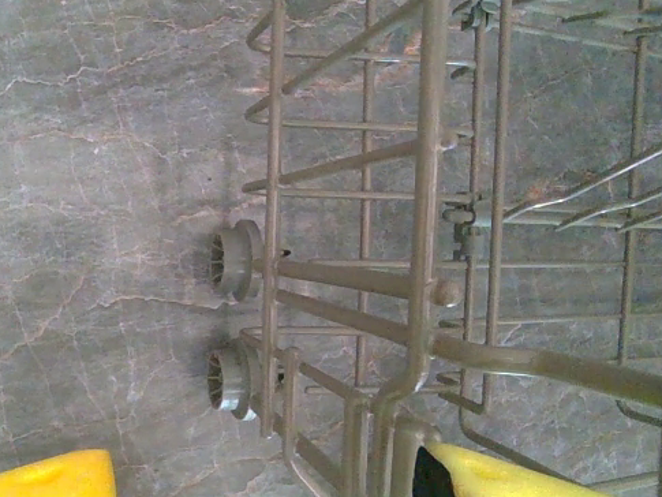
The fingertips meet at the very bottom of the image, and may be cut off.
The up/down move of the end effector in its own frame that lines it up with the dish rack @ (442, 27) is 70 mm up.
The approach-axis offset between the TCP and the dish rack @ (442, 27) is 38 mm.
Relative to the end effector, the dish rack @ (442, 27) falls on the right.
